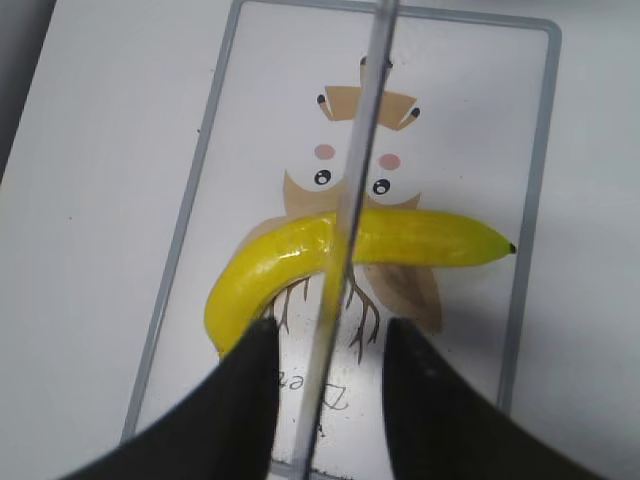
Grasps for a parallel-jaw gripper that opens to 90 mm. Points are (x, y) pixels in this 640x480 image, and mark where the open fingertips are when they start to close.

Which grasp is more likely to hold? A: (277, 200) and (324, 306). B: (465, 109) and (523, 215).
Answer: A

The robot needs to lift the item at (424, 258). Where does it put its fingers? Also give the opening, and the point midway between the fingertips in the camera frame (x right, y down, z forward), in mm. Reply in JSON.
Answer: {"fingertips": [[324, 194], [357, 290]], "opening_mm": 63, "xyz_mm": [11, 9, 301]}

